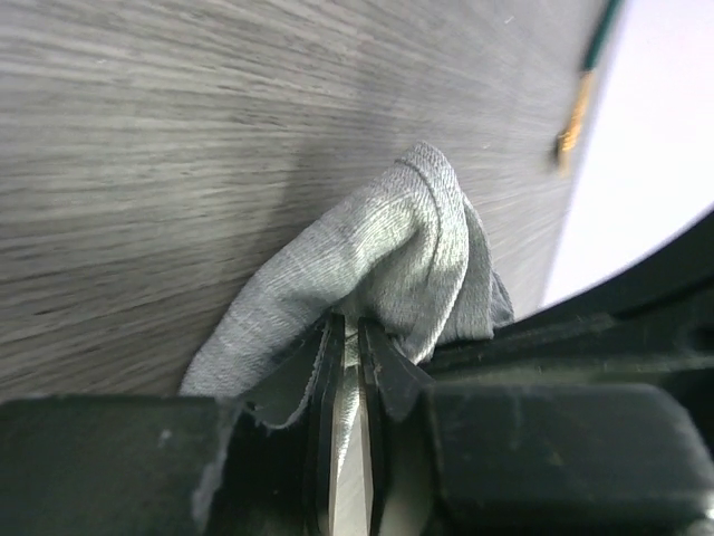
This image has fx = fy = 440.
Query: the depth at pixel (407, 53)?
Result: about 15.6 centimetres
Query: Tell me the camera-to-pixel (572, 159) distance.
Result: about 52.3 centimetres
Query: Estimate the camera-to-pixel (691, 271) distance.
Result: about 11.6 centimetres
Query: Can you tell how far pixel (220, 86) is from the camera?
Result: about 9.7 centimetres
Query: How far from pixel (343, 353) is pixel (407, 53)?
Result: about 10.8 centimetres
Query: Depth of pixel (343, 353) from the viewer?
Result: about 12.6 centimetres
